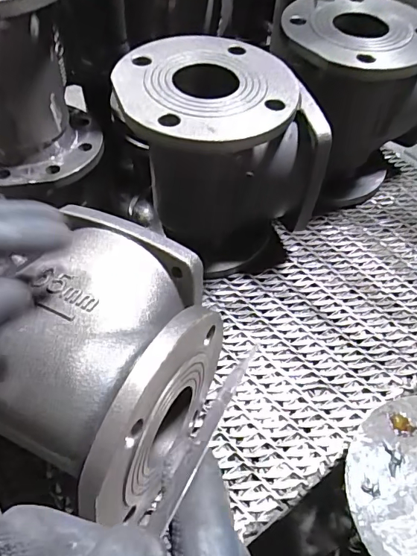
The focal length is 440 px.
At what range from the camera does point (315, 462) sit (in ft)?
1.30

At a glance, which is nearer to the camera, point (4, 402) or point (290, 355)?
point (4, 402)

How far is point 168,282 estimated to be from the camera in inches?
14.49

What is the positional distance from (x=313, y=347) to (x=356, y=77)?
0.932 ft

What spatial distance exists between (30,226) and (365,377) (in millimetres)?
351

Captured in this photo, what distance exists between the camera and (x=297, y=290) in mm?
532

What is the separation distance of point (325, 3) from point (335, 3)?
0.01 m

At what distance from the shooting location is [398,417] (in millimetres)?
380

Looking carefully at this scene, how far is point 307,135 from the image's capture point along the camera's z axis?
44.7 centimetres

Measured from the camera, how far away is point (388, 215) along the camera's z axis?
1.986 feet

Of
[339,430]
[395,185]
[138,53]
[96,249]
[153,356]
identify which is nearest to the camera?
[153,356]

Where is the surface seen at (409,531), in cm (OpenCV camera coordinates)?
(15.5, 19.5, 32.5)

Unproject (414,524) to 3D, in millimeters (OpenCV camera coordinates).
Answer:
(160, 191, 327)

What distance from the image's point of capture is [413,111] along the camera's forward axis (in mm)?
569

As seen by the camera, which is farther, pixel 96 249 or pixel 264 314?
pixel 264 314

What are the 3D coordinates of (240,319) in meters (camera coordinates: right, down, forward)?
(0.036, 0.048, 0.502)

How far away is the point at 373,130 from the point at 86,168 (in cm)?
39.3

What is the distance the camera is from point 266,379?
1.496ft

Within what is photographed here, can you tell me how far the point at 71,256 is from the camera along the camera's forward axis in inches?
14.10

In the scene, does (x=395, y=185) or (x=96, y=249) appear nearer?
(x=96, y=249)

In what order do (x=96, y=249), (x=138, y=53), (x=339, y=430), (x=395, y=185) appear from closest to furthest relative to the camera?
1. (x=96, y=249)
2. (x=339, y=430)
3. (x=138, y=53)
4. (x=395, y=185)

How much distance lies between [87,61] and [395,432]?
759mm

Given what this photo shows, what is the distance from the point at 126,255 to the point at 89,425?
14.0 centimetres
